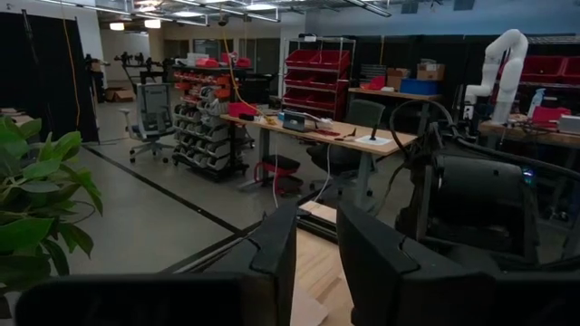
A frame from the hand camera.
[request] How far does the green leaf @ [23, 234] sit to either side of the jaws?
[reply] left: 21.5 cm
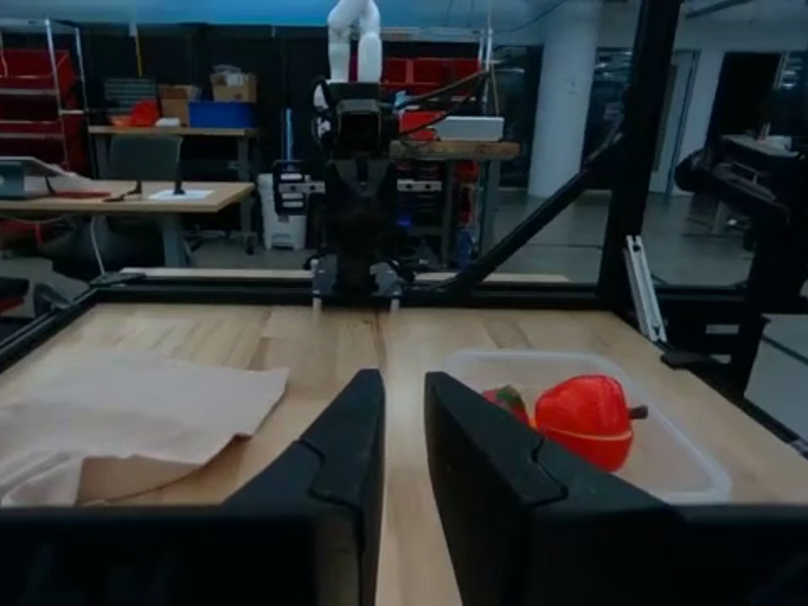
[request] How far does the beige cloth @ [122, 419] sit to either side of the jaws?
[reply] left: 20.3 cm
